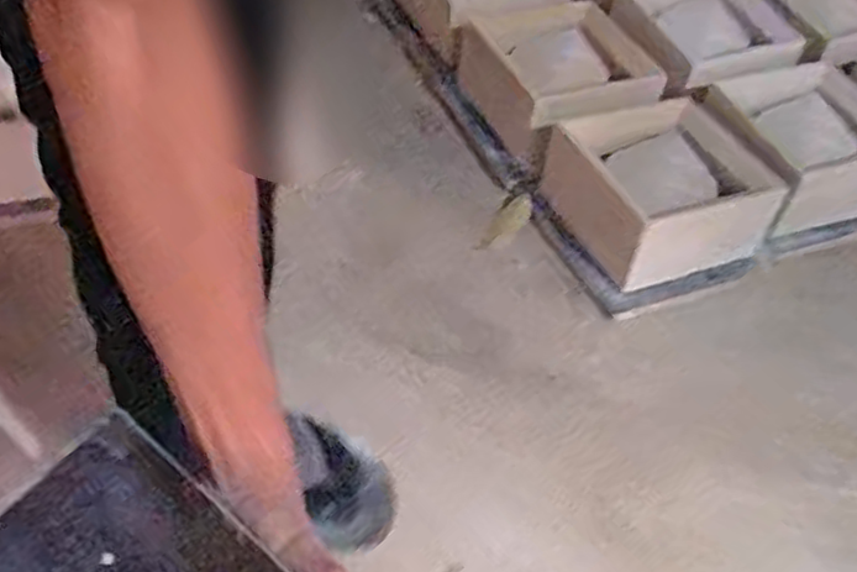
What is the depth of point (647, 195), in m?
0.92
